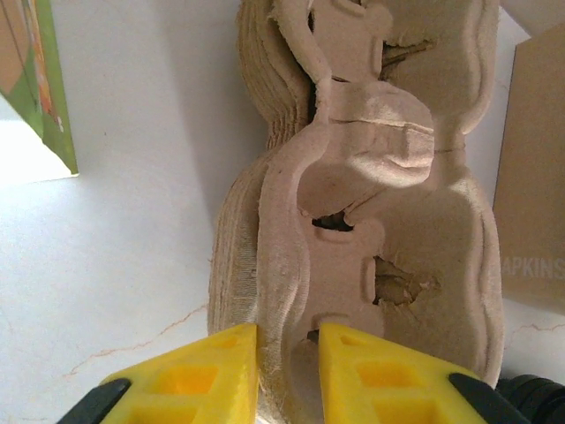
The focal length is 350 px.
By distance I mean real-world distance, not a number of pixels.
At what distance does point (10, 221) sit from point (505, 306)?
1.014ft

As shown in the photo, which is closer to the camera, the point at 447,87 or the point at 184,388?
the point at 184,388

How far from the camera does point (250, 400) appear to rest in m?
0.075

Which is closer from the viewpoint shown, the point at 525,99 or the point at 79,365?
the point at 79,365

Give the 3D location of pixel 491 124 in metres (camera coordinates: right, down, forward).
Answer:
(0.161, -0.068, 0.267)

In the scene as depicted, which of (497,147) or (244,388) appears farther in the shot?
(497,147)

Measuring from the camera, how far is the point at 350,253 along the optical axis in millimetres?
147

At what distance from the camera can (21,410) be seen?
137mm

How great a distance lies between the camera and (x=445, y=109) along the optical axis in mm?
146

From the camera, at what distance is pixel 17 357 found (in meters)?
0.137

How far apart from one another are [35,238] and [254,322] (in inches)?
4.33

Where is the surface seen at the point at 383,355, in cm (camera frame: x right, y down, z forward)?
(2.1, 3.0, 7.2)

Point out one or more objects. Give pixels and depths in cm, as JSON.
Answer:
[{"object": "brown moulded-pulp cup carrier", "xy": [352, 264], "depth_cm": 14.6}]

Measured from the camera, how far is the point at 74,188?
0.490 feet

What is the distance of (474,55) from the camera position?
14.1 centimetres

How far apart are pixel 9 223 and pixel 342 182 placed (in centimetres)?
13.4

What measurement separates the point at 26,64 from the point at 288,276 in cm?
7.9

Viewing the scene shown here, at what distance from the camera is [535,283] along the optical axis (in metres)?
0.215
